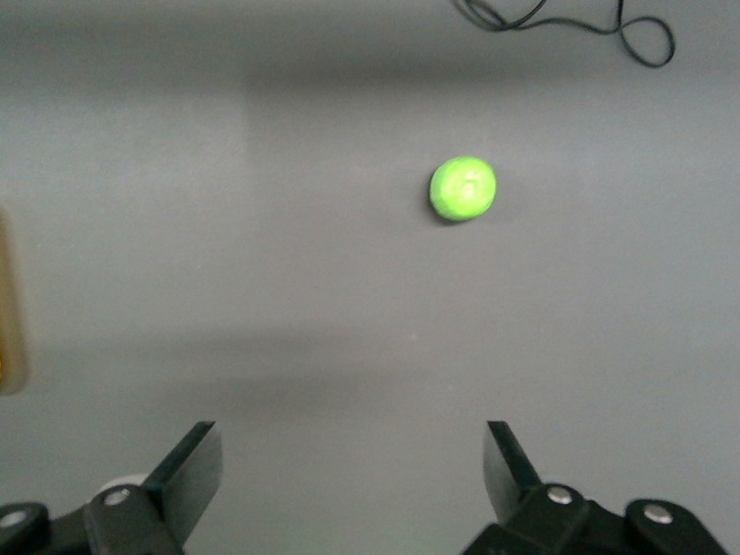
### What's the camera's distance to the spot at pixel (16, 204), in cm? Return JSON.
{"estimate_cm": 56.0}

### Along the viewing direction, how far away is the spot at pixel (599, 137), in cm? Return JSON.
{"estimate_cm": 55.1}

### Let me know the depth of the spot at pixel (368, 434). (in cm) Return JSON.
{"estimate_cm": 61.1}

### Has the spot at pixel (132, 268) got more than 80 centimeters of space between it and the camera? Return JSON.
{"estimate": false}

